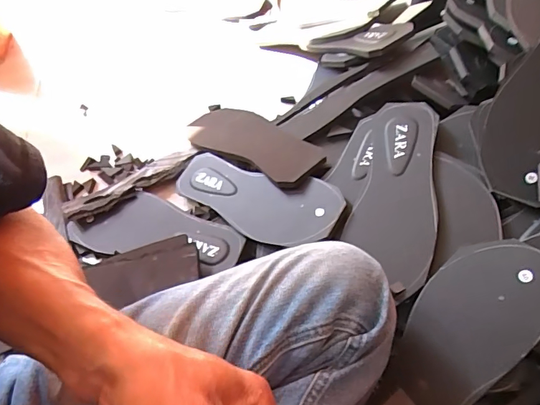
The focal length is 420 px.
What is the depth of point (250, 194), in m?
0.55
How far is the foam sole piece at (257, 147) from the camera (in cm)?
61.1
